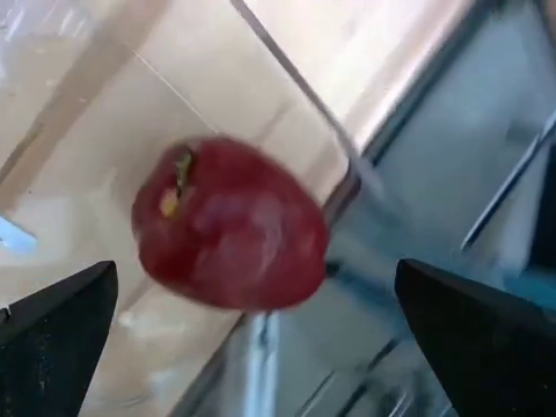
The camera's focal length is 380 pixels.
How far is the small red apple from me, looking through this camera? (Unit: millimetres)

117

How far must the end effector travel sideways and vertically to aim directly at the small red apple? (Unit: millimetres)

8 to the left and 12 up

